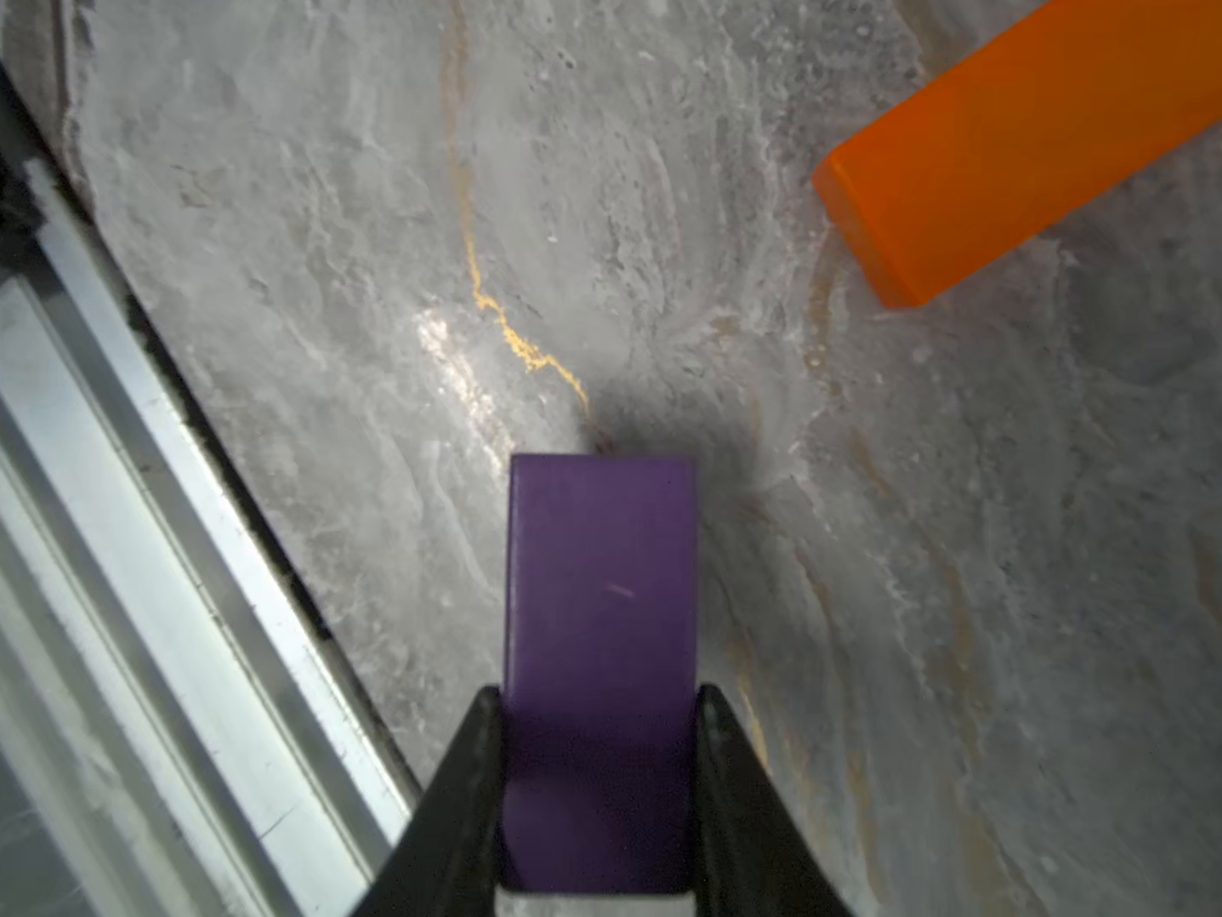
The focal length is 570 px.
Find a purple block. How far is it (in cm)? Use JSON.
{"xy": [603, 515], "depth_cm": 9.0}
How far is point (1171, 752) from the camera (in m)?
0.110
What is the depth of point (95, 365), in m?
0.135
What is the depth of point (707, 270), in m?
0.113
